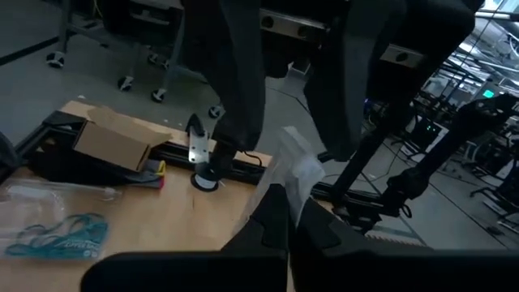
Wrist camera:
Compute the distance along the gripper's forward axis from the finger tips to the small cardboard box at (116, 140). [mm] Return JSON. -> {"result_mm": 314}
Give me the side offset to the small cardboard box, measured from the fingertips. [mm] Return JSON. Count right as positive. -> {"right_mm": -252}
